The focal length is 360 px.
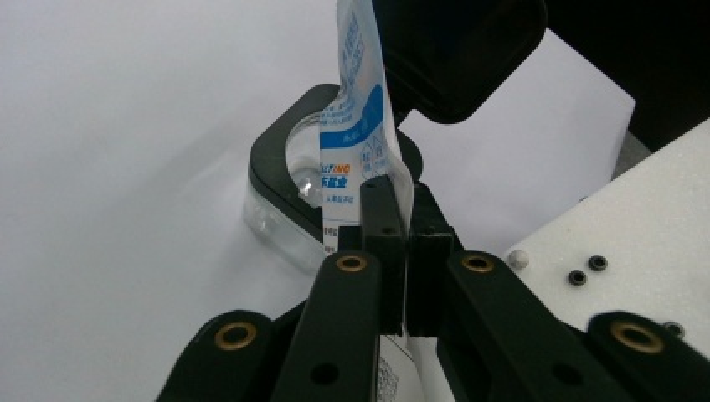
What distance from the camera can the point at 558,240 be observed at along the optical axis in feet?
0.35

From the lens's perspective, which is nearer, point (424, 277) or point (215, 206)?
point (424, 277)

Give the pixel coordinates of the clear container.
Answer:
(278, 208)

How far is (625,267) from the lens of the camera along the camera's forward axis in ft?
0.32

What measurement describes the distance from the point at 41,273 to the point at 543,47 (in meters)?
0.49

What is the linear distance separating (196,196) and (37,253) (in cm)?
8.5

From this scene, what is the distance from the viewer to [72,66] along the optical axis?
0.775 feet

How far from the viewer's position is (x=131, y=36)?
257 mm

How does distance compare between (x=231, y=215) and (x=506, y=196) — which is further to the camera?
(x=506, y=196)

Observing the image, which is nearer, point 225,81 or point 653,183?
point 653,183

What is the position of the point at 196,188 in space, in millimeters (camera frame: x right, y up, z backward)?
(-102, 8, -233)

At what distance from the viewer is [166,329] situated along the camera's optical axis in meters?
0.20

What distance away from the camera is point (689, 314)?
91 millimetres

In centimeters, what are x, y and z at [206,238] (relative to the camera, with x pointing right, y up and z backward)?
(-9.1, -2.3, -22.3)

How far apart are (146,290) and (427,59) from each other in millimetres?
195

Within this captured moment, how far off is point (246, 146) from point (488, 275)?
0.22 metres

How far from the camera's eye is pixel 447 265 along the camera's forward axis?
2.93 inches

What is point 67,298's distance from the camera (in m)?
0.19
